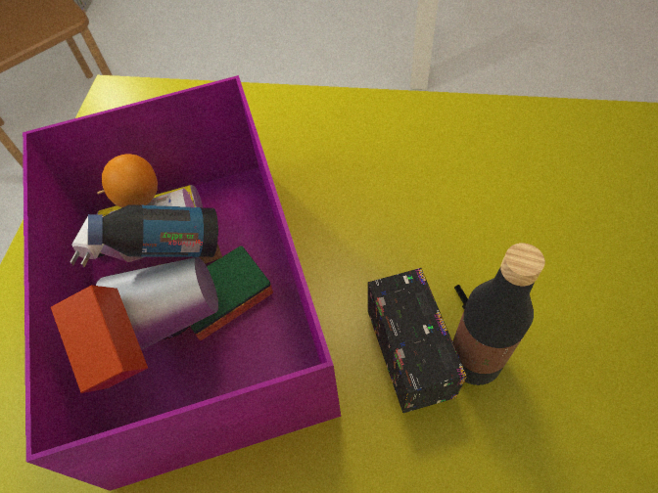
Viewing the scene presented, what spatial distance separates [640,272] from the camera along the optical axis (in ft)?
2.226

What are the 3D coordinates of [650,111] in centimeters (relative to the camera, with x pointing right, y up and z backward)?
(46.9, 19.8, -81.2)

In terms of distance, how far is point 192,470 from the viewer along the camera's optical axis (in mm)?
586

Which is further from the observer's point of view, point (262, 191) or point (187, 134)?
point (262, 191)

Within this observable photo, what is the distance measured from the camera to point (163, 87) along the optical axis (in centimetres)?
90.2

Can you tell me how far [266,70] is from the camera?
211.9 cm

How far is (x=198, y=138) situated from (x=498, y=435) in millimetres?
508

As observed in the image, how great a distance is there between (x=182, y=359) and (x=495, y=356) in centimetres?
35.6

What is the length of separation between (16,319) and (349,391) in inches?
17.18

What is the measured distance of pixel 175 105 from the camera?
0.659 m

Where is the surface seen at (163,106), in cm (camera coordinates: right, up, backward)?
(-20.0, 16.9, -65.4)

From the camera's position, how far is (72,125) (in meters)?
0.637

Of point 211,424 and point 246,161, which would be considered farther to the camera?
point 246,161

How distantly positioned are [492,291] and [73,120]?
50.2 centimetres

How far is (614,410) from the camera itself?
1.955 feet

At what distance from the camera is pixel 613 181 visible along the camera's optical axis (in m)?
0.751

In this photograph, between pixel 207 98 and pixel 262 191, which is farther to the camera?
pixel 262 191
